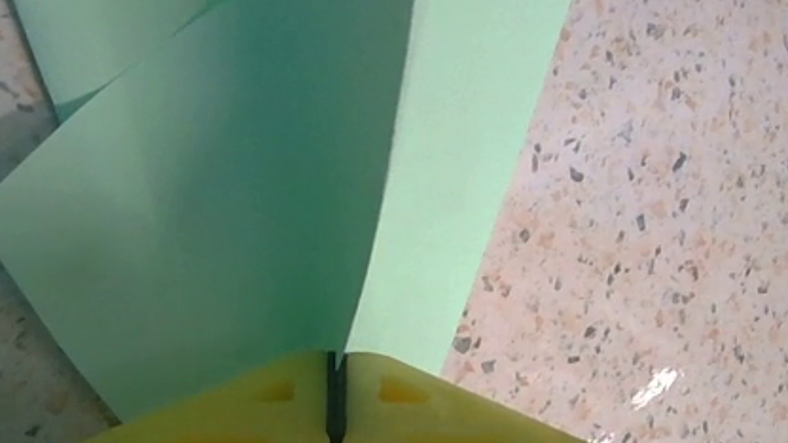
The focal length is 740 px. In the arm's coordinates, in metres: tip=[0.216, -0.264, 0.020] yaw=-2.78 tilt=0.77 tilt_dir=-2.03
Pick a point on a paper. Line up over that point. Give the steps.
Paper: pixel (279, 182)
Spot straight below the gripper: (289, 367)
Offset right in the image ≈ -0.002 m
Offset up in the image ≈ 0.025 m
Image right, in the arm's axes = (cos(yaw), sin(yaw)) = (cos(-2.78), sin(-2.78)) = (-0.935, -0.354)
Image up, in the arm's axes = (-sin(yaw), cos(yaw)) = (0.354, -0.935)
Move = offset right × image right + offset up × image up = -0.002 × (-0.935, -0.354) + 0.025 × (0.354, -0.935) = (0.011, -0.023) m
Target = tip + move = (0.216, -0.264) + (0.011, -0.023) = (0.227, -0.287) m
Length of the move = √(0.011² + (-0.023)²) = 0.025 m
Lined up before the move (within 0.02 m)? 0.025 ≥ 0.02, so no
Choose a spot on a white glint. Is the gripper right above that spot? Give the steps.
White glint: pixel (662, 381)
Spot straight below the gripper: (289, 367)
Offset right in the image ≈ 0.090 m
Offset up in the image ≈ -0.018 m
Image right, in the arm's axes = (cos(yaw), sin(yaw)) = (cos(-2.78), sin(-2.78)) = (-0.935, -0.354)
Image up, in the arm's axes = (-sin(yaw), cos(yaw)) = (0.354, -0.935)
Move = offset right × image right + offset up × image up = 0.090 × (-0.935, -0.354) + (-0.018) × (0.354, -0.935) = (-0.091, -0.015) m
Target = tip + move = (0.216, -0.264) + (-0.091, -0.015) = (0.125, -0.279) m
Length of the move = √((-0.091)² + (-0.015)²) = 0.092 m
Lined up (within 0.02 m)? 0.092 ≥ 0.02, so no
